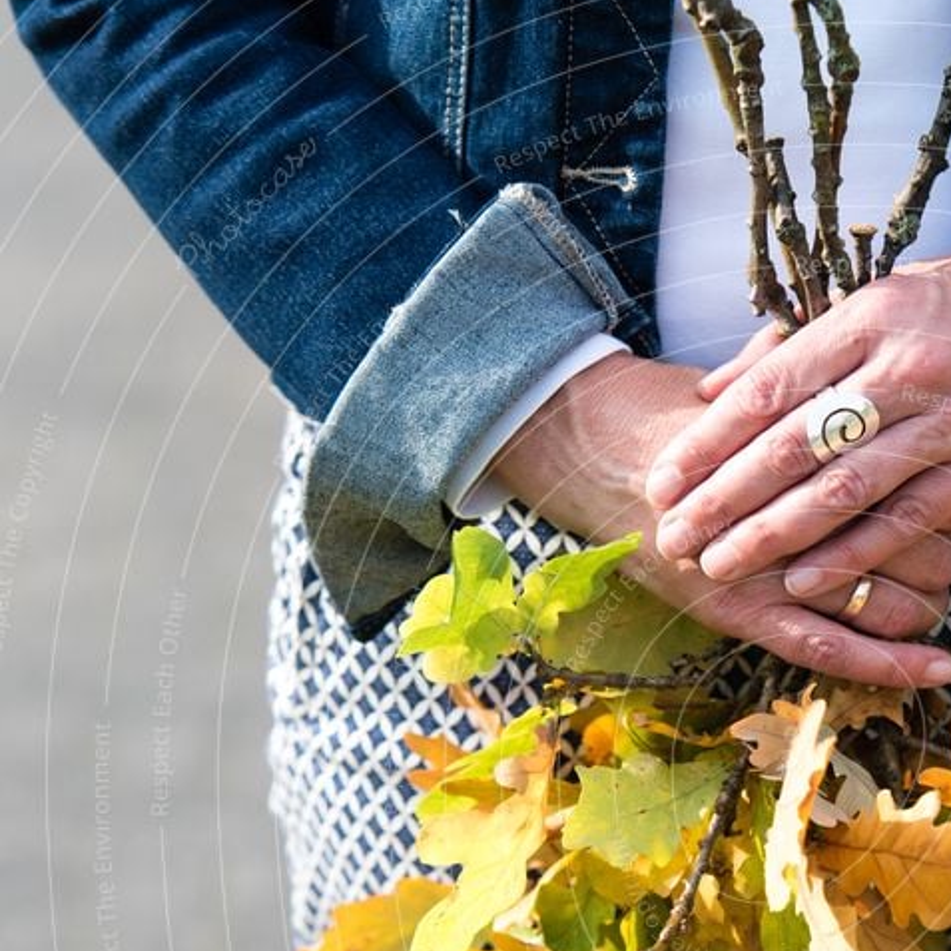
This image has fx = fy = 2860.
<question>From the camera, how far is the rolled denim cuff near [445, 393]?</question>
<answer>93.7 cm</answer>
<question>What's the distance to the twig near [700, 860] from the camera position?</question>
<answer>89.7 cm</answer>
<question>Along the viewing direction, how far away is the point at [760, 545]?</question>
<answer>91.6 cm</answer>
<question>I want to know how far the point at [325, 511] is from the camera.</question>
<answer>97.1 cm</answer>
